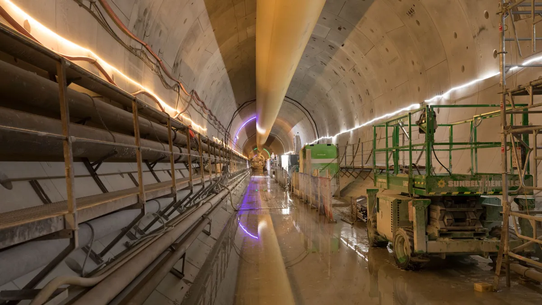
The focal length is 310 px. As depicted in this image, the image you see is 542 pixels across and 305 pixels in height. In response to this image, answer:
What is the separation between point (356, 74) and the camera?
39.1 ft

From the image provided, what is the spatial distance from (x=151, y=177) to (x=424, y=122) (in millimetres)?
4510

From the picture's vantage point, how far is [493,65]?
6195 mm

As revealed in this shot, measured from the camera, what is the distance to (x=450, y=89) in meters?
7.53

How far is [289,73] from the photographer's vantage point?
8898mm

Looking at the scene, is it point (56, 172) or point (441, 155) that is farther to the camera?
point (441, 155)

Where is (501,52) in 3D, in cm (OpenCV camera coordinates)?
(305, -132, 409)

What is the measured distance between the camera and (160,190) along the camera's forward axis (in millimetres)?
3291

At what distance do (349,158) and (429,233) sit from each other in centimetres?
1064

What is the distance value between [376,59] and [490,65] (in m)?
4.19

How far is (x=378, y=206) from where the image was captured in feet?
20.3

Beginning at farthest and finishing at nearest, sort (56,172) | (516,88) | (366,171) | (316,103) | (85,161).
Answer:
(316,103)
(366,171)
(516,88)
(85,161)
(56,172)

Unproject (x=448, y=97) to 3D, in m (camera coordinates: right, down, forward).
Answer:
(4.39, -1.36, 7.64)

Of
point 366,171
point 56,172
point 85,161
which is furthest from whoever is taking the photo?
point 366,171

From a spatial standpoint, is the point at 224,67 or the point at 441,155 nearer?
the point at 441,155

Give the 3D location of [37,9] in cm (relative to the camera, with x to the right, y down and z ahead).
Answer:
(-221, -135, 291)

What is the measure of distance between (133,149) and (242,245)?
3.85m

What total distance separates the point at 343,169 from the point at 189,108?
9668 mm

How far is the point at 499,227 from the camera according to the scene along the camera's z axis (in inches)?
197

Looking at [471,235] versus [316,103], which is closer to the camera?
[471,235]

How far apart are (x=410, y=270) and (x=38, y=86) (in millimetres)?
5332

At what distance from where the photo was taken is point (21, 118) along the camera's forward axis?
205 cm

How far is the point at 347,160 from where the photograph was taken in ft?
51.7
